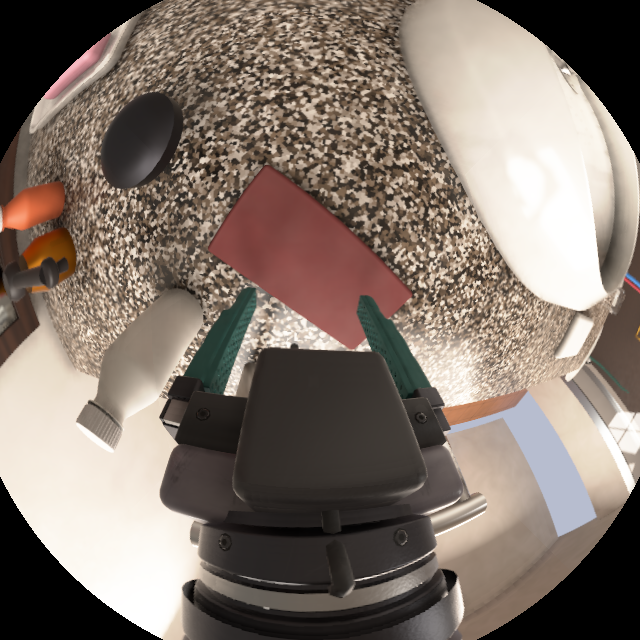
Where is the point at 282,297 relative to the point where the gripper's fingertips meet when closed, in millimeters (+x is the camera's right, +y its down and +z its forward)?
(-24, -5, 24)

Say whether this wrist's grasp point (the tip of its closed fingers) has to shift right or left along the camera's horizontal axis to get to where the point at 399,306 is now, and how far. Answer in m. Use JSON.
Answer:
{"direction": "right", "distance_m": 0.089}

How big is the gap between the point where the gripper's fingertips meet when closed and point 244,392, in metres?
0.117

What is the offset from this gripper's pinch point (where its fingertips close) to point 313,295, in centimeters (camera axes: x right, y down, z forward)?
(0.4, -0.7, 2.5)

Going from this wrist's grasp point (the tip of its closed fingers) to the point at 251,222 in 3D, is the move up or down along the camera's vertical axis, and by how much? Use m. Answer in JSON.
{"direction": "up", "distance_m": 0.063}

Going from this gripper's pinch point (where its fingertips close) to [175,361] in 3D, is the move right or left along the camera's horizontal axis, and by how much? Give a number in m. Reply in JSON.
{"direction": "left", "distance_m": 0.109}

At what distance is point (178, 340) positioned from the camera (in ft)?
0.496

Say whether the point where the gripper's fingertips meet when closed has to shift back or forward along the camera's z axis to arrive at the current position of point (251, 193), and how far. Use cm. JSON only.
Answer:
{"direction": "back", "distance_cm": 2.6}

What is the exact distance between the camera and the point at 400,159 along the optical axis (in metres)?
0.137

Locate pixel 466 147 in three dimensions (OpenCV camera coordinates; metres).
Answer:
(0.122, -0.143, 0.107)

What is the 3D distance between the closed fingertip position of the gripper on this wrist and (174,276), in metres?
0.140

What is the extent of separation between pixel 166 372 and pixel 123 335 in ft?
0.146

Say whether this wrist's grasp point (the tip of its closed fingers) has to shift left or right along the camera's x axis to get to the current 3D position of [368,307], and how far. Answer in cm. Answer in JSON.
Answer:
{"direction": "right", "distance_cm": 4.4}

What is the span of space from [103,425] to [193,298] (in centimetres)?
14.5

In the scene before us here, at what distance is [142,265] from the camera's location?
0.551 feet

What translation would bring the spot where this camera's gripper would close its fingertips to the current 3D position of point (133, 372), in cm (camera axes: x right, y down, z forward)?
(-11.2, 5.0, -6.8)

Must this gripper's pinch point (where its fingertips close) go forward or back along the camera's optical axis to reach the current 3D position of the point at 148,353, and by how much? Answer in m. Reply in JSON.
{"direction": "back", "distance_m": 0.052}

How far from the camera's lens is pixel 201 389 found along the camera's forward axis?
0.235 feet

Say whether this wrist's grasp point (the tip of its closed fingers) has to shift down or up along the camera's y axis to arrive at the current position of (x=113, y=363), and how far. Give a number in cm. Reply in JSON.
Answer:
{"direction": "down", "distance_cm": 4.4}
